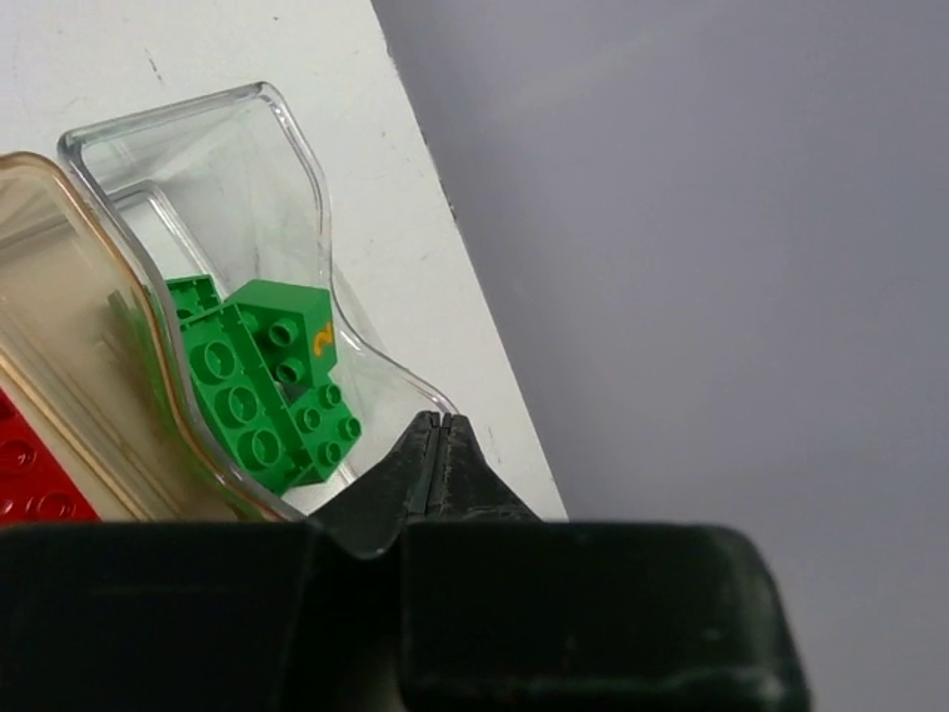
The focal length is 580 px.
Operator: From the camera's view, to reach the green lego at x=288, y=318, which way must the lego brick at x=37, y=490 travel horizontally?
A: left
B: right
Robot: B
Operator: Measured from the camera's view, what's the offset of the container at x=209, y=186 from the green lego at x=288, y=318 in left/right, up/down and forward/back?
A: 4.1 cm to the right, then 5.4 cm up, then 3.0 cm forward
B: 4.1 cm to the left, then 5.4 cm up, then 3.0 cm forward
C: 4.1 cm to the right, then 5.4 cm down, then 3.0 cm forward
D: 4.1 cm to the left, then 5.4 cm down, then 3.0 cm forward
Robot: B
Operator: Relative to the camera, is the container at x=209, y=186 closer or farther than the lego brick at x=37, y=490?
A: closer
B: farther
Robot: B
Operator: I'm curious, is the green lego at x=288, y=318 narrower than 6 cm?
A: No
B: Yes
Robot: B
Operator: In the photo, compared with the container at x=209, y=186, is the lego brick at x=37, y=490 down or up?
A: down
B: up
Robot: A
